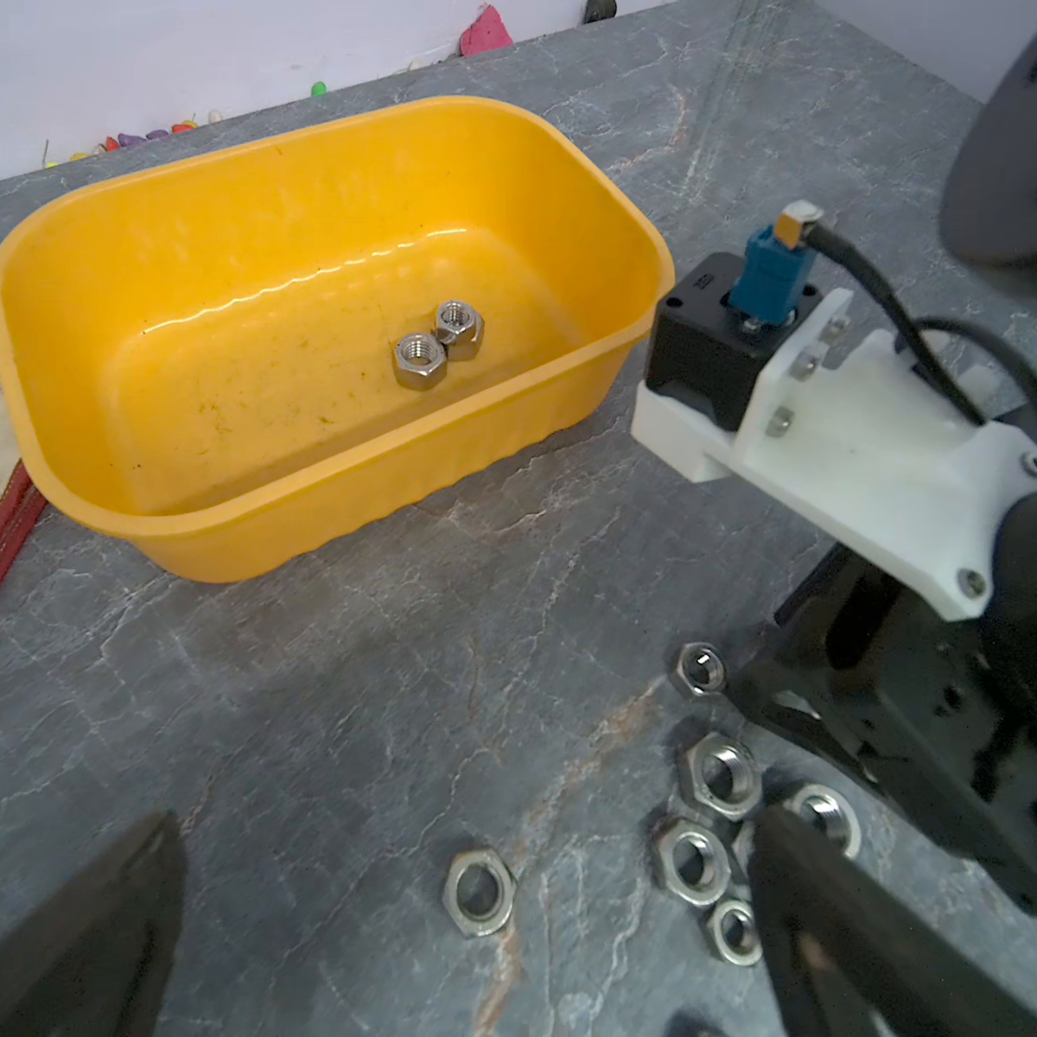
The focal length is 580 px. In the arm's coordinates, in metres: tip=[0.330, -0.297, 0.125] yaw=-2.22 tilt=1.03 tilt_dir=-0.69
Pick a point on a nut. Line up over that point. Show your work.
Nut: pixel (478, 916)
Where the gripper would land: (437, 868)
Offset right in the picture: about 0.013 m
Offset up in the picture: about -0.013 m
Picture right, in the arm's axes = (cos(yaw), sin(yaw)) = (cos(-2.22), sin(-2.22)) = (-0.605, -0.797)
Picture up, in the arm's axes = (-sin(yaw), cos(yaw)) = (0.797, -0.605)
Move = offset right * picture right + offset up * picture up = 0.013 * (-0.605, -0.797) + (-0.013) * (0.797, -0.605) = (-0.018, -0.002) m
Goal = tip + move = (0.330, -0.297) + (-0.018, -0.002) = (0.312, -0.299) m
Length of the move = sqrt((-0.018)^2 + (-0.002)^2) = 0.018 m
Already lined up (within 0.02 m)? 0.018 < 0.02, so yes
